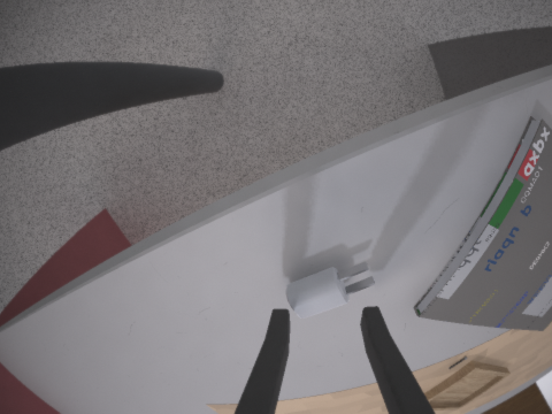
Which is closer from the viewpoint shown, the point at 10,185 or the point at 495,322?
the point at 495,322

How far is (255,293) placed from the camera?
0.550 feet

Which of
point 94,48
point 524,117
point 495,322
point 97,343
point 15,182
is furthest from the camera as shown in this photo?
point 15,182

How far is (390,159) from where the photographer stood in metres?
0.124

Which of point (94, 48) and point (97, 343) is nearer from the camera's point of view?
point (97, 343)

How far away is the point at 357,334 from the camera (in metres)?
0.183

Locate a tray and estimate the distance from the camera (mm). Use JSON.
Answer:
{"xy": [466, 386], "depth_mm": 237}

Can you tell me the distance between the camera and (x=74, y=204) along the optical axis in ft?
4.073

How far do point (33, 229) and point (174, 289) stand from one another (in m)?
2.028

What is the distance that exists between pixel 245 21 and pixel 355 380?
108.6 centimetres

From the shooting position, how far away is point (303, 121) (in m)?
1.003

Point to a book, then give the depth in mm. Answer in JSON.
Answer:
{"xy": [524, 243], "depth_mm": 128}

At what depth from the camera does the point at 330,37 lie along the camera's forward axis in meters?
0.852

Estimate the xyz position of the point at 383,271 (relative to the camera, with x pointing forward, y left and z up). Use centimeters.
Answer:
(15.5, -6.6, -4.1)

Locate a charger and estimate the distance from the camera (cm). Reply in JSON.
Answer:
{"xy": [324, 290], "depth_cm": 14.1}

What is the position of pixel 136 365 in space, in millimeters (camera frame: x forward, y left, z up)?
(232, 157, -168)

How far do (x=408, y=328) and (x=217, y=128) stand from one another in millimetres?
1008

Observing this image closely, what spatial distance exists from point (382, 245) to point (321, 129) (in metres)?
0.931

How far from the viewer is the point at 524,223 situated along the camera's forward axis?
0.121 m

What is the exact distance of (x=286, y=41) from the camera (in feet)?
2.865
